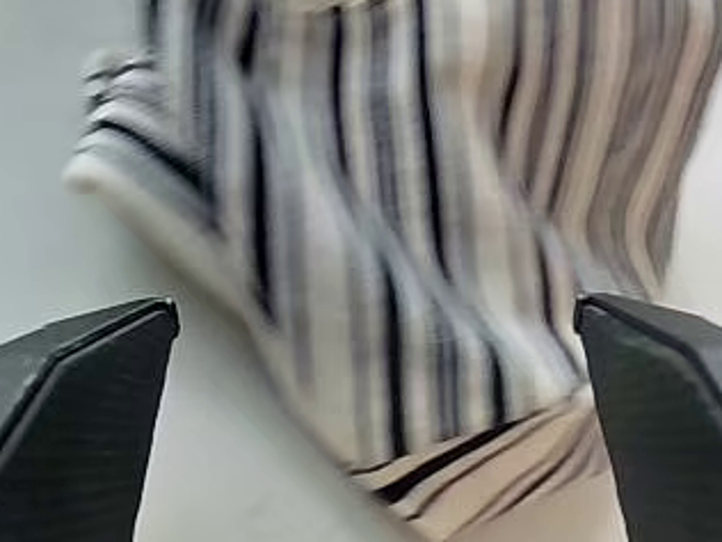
<question>The spot at (695,90) and the spot at (332,488): which is further from the camera?</question>
<answer>The spot at (695,90)</answer>
<question>Depth-wise, which is further back, the spot at (613,35) or the spot at (165,330)?</question>
<answer>The spot at (613,35)</answer>
<question>Roughly how far is the spot at (613,35) from the spot at (471,104) in the actual scene?</question>
<answer>About 0.042 m</answer>
<question>More than 0.3 m between the camera and the spot at (531,488)? Yes or no?</question>
<answer>No</answer>
<question>Quick one: depth of the spot at (266,1)?</question>
<answer>About 0.153 m</answer>
<question>what depth is the spot at (471,104) at</question>
<answer>About 0.150 m</answer>
<question>What's the length of the vector from the spot at (332,488) to the spot at (165,330)?</question>
<answer>About 0.058 m</answer>
